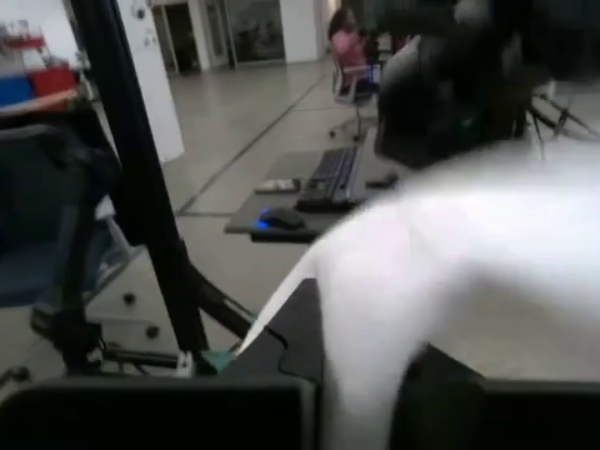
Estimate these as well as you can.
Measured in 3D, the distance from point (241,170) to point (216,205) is 0.76m.
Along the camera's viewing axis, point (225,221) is 3.13m out.
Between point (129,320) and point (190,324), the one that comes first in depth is point (190,324).
